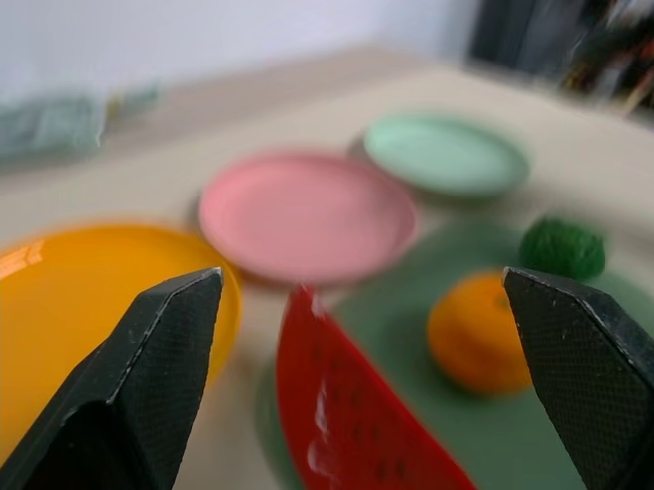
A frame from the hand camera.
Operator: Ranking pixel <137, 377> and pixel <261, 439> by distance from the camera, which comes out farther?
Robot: Pixel <261, 439>
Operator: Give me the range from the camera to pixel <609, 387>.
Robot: 6.4 centimeters
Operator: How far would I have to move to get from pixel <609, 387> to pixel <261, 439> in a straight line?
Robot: 19.2 centimeters
